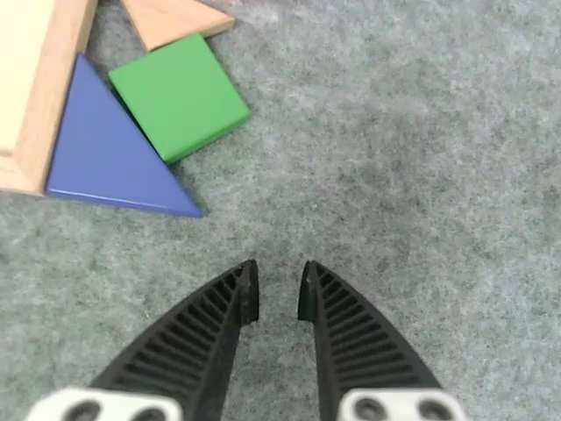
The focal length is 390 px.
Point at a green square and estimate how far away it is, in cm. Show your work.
Position in the image: (180, 96)
Edge pixels: (152, 53), (210, 142)
Span in pixels = sqrt((210 - 152)^2 + (142 - 53)^2) = 106 px
Physical span: about 3.6 cm
Distance from the camera = focal length * physical span / span in pixels = 390 * 3.6 / 106 = 13.2 cm
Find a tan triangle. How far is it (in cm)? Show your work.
Position in the image: (162, 21)
Edge pixels: (134, 25), (232, 25)
Span in pixels = 232 - 134 = 98 px
Physical span: about 3.5 cm
Distance from the camera = focal length * physical span / span in pixels = 390 * 3.5 / 98 = 13.9 cm
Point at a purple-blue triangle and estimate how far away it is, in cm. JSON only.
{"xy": [106, 162], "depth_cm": 12.7}
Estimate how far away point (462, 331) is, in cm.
16.2
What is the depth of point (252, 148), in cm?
15.0
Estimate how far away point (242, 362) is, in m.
0.14
